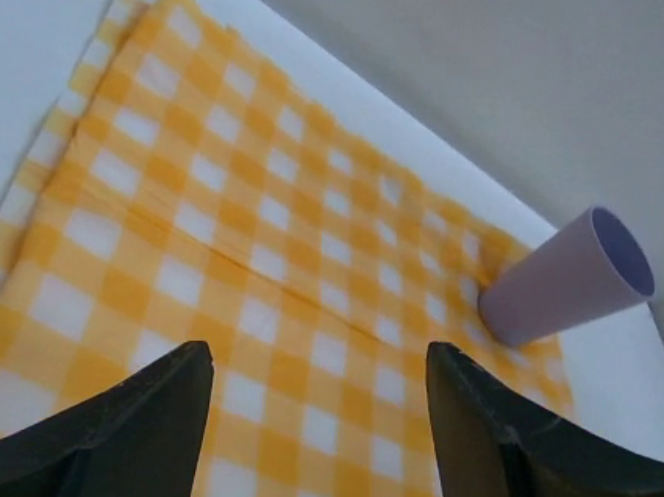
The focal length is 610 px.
Turning the photo 90 degrees so its right edge becomes the bottom, would the cup be below or above the gripper?
A. below B. above
A
Should a hand pushing the cup toward the gripper rest on its right side, camera's view?
A. yes B. no
A
